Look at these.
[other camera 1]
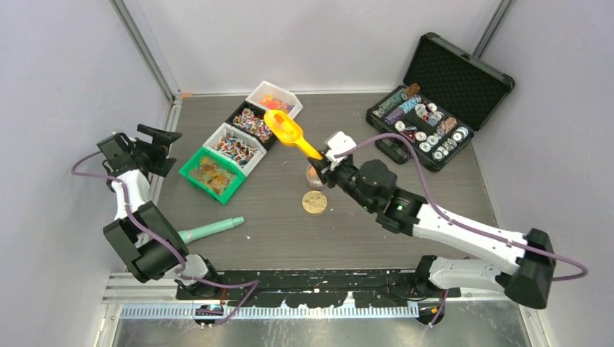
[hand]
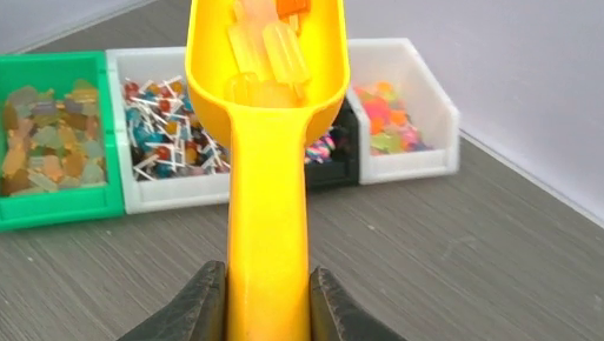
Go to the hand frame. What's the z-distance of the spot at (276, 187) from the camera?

0.146 metres

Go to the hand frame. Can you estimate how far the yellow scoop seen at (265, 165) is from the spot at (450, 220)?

0.458 metres

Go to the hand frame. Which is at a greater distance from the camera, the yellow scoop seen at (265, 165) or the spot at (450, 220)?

the spot at (450, 220)

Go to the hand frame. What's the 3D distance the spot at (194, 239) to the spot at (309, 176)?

0.132 metres

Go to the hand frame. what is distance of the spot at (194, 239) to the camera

0.494 metres

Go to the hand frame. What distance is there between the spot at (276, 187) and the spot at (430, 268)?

0.411 metres

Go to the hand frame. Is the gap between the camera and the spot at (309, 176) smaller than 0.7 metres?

yes

